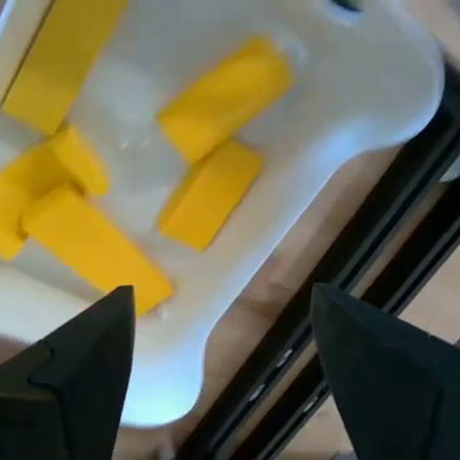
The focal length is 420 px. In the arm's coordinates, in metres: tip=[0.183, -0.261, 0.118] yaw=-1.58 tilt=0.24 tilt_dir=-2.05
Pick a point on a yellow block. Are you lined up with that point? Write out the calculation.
Yellow block: at (65, 222)
Spot straight below the gripper: (156, 160)
Offset right in the image ≈ -0.048 m
Offset up in the image ≈ -0.021 m
Image right, in the arm's axes = (cos(yaw), sin(yaw)) = (cos(-1.58), sin(-1.58)) = (-0.009, -1.000)
Image up, in the arm's axes = (-sin(yaw), cos(yaw)) = (1.000, -0.009)
Move = offset right × image right + offset up × image up = -0.048 × (-0.009, -1.000) + (-0.021) × (1.000, -0.009) = (-0.021, 0.048) m
Goal = tip + move = (0.183, -0.261) + (-0.021, 0.048) = (0.162, -0.213) m
Distance to move = √((-0.021)² + 0.048²) = 0.052 m
Lined up (within 0.02 m)? 0.052 ≥ 0.02, so no
